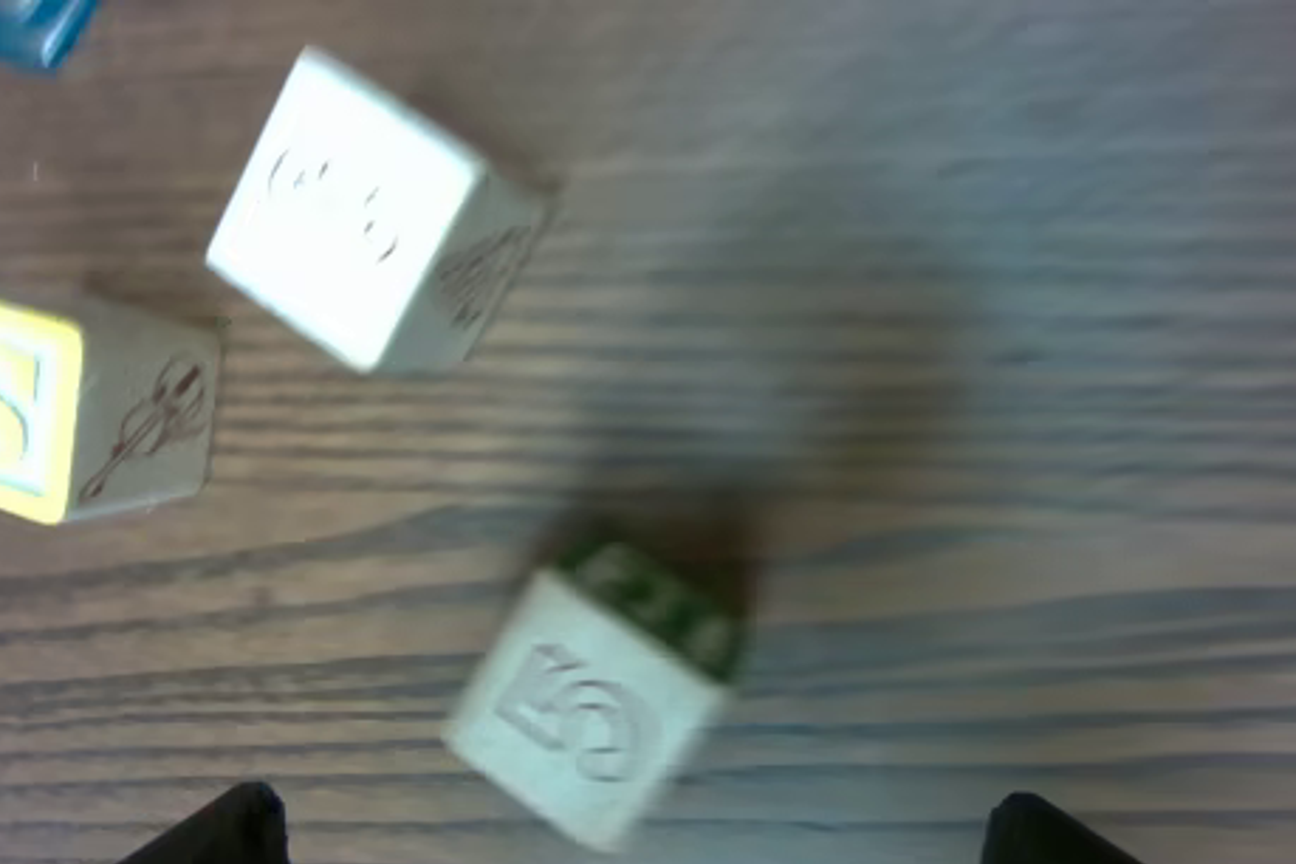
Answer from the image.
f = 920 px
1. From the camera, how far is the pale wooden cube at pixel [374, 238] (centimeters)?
around 11.8 centimeters
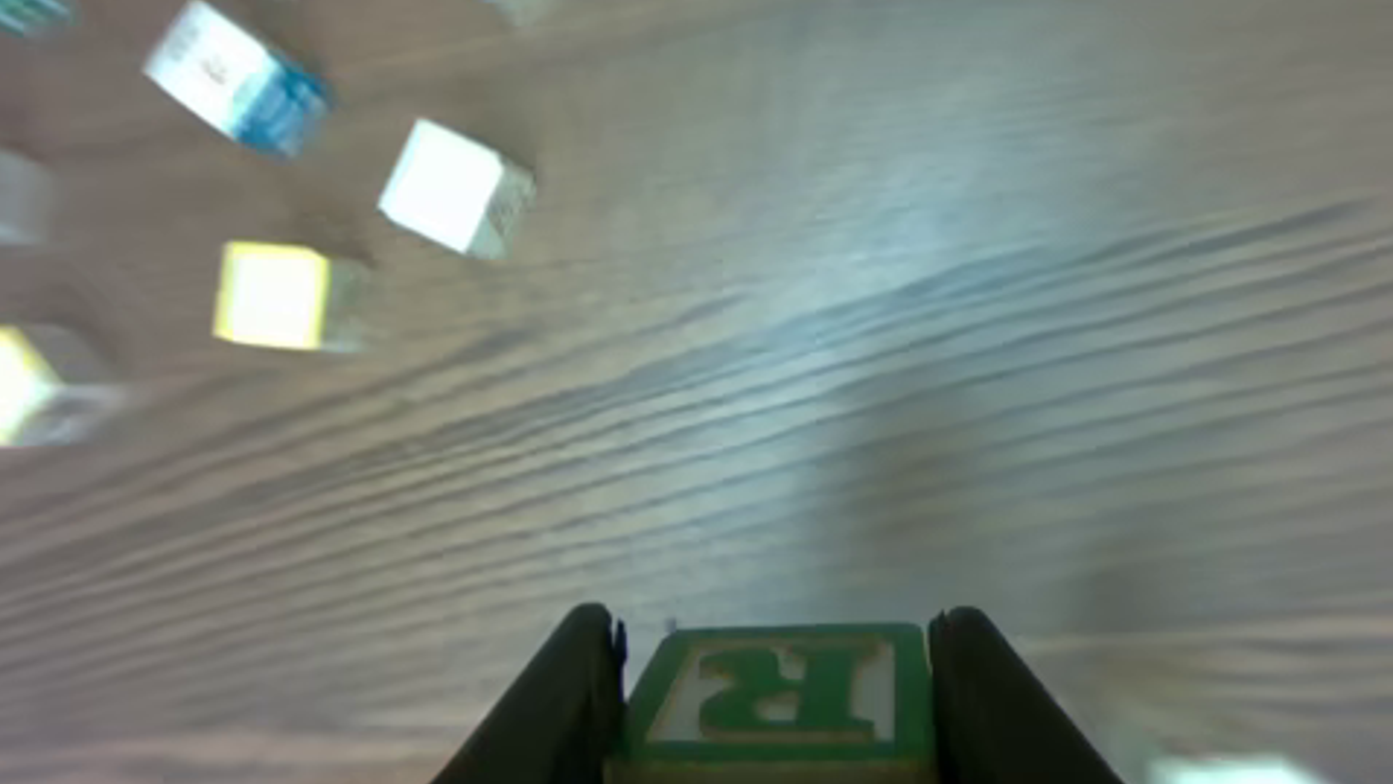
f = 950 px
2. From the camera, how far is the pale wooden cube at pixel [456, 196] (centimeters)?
around 29.2 centimeters
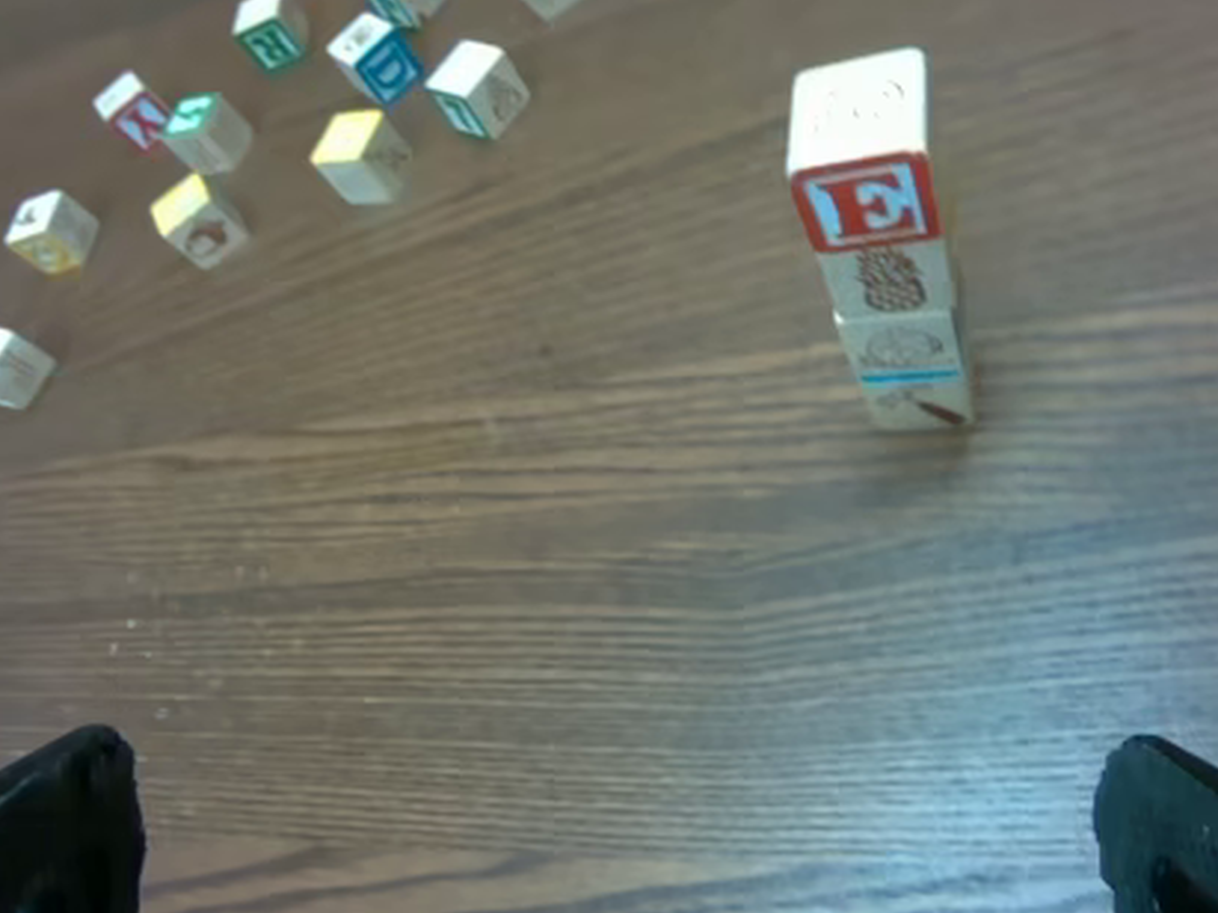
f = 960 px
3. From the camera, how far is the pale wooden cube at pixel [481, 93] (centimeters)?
around 43.3 centimeters
